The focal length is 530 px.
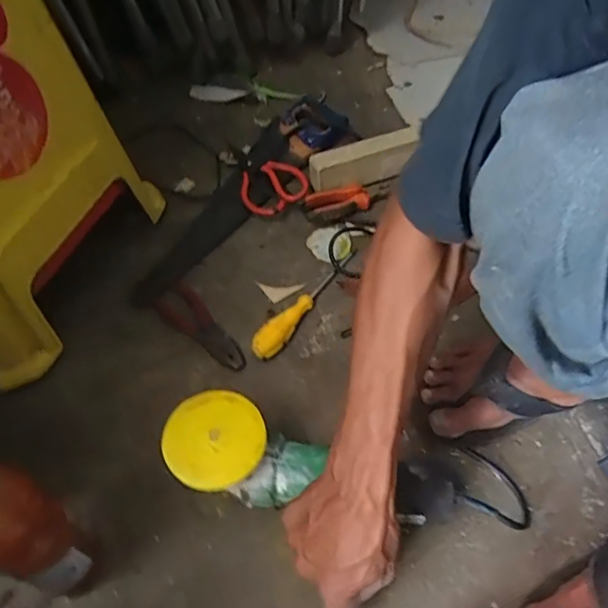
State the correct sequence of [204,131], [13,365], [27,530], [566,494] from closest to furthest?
[27,530]
[566,494]
[13,365]
[204,131]

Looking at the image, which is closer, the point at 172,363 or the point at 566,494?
the point at 566,494

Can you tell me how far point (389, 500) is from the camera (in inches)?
15.62

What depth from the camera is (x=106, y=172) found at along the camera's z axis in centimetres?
66.0

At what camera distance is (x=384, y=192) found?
0.815 metres

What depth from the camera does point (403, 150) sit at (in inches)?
31.34

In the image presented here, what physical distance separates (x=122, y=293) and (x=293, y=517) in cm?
39.4

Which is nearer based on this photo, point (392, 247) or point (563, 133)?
point (563, 133)

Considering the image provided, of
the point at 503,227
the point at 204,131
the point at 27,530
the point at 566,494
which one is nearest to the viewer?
the point at 503,227

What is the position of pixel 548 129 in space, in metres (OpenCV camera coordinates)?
(0.112, -0.080, 0.242)

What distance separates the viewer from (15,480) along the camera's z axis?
0.392 meters

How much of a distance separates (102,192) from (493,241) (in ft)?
1.727

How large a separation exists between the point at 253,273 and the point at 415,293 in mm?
371

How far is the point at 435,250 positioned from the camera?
394 mm

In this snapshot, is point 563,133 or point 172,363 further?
point 172,363

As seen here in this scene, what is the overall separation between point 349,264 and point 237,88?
455mm

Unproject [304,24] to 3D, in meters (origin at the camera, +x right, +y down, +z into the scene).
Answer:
(0.001, -0.572, 1.083)

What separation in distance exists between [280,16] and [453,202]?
2.858ft

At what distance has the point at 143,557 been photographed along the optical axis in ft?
1.735

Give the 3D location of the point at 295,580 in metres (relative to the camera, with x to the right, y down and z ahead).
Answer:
(-0.008, 0.266, 0.509)

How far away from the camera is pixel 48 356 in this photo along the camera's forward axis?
2.076 ft

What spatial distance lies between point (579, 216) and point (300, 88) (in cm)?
86.0

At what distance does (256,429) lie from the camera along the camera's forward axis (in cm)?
48.4
